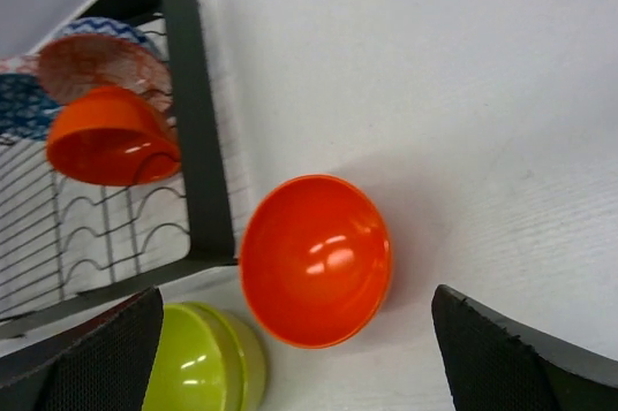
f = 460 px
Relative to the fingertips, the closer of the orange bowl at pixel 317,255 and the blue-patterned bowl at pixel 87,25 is the orange bowl.
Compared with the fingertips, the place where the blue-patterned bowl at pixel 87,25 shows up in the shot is higher.
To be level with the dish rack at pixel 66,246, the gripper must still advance 23.0cm.
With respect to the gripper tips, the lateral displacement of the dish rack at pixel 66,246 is 26.3cm left.
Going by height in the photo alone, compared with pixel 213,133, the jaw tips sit lower.
